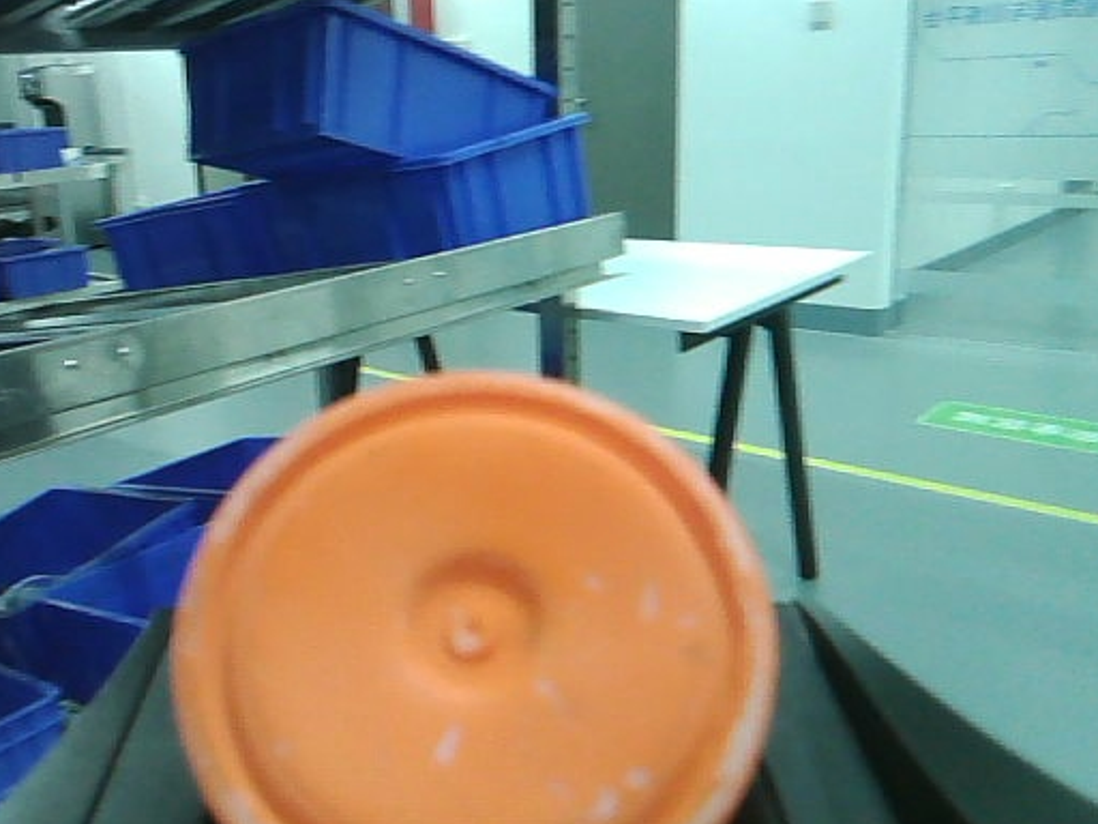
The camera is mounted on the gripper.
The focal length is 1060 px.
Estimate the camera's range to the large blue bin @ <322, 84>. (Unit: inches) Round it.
50 in
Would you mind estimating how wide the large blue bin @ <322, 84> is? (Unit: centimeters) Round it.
20 cm
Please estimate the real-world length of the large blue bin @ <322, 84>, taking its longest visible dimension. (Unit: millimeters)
454 mm
